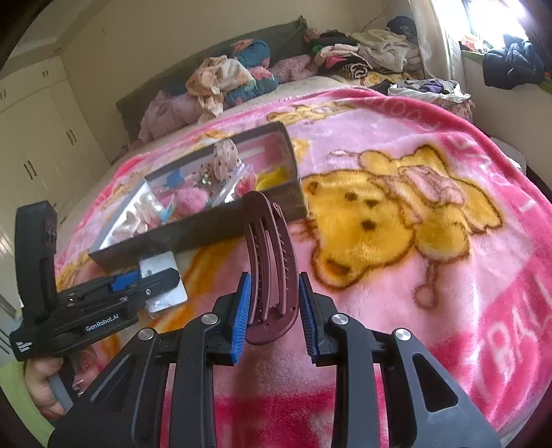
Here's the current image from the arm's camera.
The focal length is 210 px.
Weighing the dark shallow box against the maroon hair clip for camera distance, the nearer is the maroon hair clip.
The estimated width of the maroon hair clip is 2.7 cm.
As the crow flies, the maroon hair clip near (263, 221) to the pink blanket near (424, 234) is 12.7 cm.
